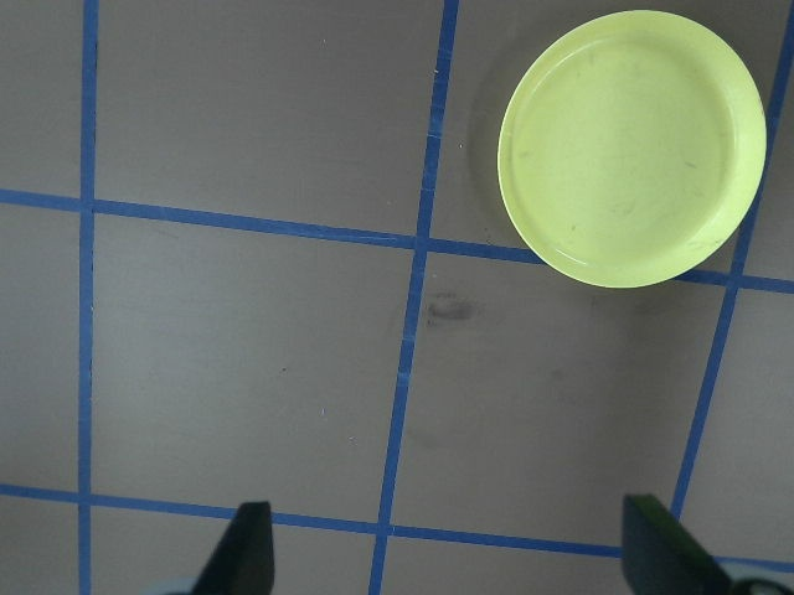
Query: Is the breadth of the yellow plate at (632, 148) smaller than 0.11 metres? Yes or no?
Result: no
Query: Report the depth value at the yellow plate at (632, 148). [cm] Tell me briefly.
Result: In camera coordinates, the yellow plate at (632, 148) has a depth of 41.2 centimetres.
